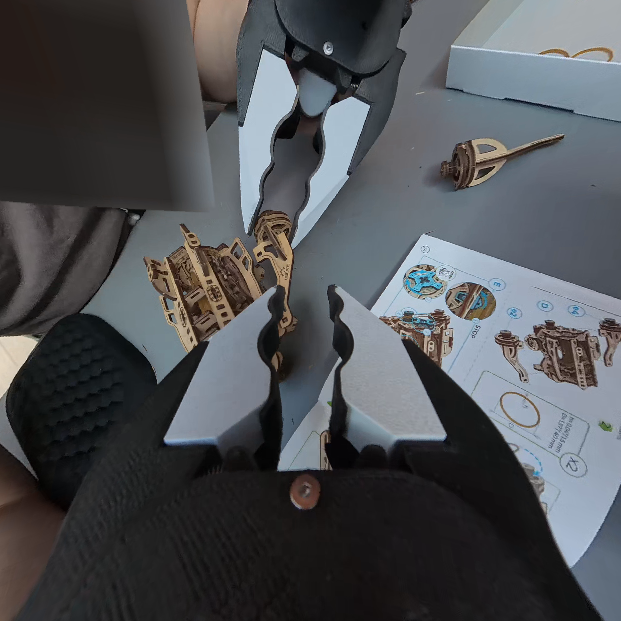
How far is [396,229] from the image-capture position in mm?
219

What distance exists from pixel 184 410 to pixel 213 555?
0.035 meters

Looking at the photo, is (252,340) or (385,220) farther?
(385,220)

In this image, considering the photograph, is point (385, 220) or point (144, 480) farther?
point (385, 220)

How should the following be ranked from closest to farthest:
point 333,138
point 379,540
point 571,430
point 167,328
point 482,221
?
point 379,540
point 571,430
point 333,138
point 482,221
point 167,328

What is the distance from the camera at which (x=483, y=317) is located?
0.548 ft

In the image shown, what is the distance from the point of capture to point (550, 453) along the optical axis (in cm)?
12.9

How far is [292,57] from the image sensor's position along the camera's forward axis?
148mm

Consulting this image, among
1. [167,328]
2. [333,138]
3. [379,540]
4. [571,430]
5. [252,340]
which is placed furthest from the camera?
[167,328]

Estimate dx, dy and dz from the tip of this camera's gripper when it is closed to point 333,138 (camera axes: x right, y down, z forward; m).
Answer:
(0.016, -0.096, 0.012)

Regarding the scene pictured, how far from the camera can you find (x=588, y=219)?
0.176m

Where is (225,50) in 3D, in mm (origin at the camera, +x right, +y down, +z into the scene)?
(-95, -291, 292)

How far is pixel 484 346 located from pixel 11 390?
1.427 ft

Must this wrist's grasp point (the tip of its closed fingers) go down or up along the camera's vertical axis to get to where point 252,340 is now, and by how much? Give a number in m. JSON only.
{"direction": "down", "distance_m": 0.024}

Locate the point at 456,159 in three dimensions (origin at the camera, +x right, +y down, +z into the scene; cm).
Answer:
(11.6, -12.0, 20.6)

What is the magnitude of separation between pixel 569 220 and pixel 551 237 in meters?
0.017

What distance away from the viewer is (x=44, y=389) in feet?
0.845

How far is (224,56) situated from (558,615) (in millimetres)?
444

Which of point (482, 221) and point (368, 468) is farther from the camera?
point (482, 221)

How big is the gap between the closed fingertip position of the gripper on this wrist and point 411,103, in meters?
0.248

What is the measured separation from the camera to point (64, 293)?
11.36 inches

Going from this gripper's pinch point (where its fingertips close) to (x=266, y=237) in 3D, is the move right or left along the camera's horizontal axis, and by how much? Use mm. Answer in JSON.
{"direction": "left", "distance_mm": 32}

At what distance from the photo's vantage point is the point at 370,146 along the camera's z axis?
0.554 feet

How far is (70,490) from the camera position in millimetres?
208

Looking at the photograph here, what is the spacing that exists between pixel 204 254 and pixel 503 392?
197 millimetres

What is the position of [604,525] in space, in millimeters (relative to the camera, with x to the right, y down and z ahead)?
(142, 104, 126)

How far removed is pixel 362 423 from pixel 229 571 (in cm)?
3.9
